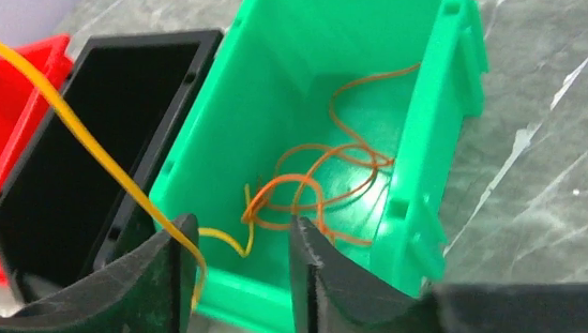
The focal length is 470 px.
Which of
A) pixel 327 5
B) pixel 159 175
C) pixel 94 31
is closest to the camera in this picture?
pixel 159 175

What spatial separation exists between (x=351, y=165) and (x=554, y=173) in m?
0.10

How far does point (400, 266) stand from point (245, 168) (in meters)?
0.12

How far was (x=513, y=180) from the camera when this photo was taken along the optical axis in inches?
9.12

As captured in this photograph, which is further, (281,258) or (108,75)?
(108,75)

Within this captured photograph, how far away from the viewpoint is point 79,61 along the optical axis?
304 mm

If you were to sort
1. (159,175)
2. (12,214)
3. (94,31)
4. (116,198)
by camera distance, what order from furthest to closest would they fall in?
(94,31)
(116,198)
(12,214)
(159,175)

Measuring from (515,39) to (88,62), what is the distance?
0.27 metres

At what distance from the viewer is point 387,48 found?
0.27 metres

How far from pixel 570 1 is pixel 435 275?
6.86 inches

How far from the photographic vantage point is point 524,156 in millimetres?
235

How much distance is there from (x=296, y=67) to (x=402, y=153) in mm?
139

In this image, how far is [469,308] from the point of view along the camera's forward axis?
0.04 metres

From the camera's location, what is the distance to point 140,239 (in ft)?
0.72

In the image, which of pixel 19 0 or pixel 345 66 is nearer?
pixel 345 66

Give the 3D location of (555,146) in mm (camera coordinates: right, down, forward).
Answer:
(125, -10, 231)

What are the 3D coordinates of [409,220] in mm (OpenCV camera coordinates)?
(39, 18, 160)

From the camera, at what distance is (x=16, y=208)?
0.899 feet

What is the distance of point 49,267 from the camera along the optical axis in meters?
0.30

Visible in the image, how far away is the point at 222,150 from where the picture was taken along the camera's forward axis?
0.24 m

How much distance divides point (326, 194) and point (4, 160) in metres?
0.21

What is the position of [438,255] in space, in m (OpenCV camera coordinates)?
(0.062, 0.038, 0.204)

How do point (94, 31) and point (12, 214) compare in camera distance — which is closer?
point (12, 214)
